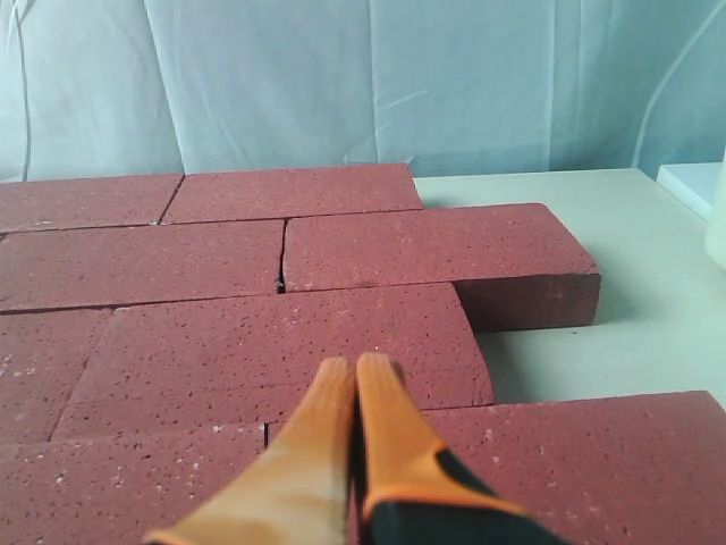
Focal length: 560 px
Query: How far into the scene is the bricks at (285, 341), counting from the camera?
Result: 351 millimetres.
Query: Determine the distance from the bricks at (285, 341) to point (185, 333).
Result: 66 millimetres.
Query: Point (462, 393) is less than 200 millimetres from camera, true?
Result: No.
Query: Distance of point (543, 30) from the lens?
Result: 629 millimetres.
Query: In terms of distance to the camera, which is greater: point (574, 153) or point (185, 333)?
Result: Point (574, 153).
